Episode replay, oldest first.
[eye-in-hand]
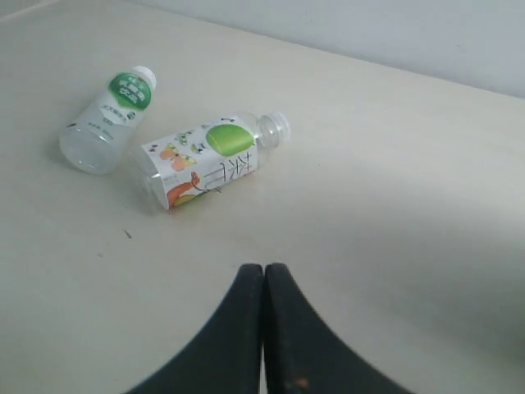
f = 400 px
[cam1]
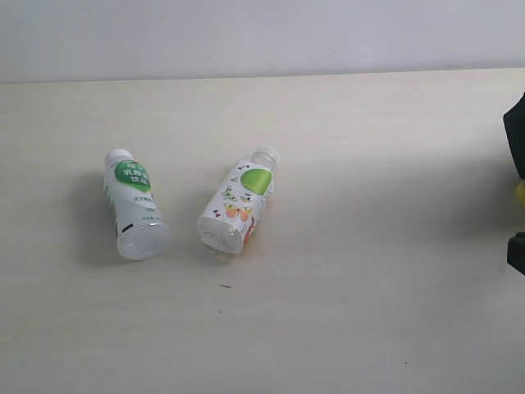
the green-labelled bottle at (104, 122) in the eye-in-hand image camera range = 45cm
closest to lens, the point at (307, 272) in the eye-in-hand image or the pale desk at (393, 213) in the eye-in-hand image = The point at (307, 272) in the eye-in-hand image
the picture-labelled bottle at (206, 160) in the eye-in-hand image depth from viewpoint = 41cm
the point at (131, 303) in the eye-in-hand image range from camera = 35cm
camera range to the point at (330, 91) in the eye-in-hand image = 62cm
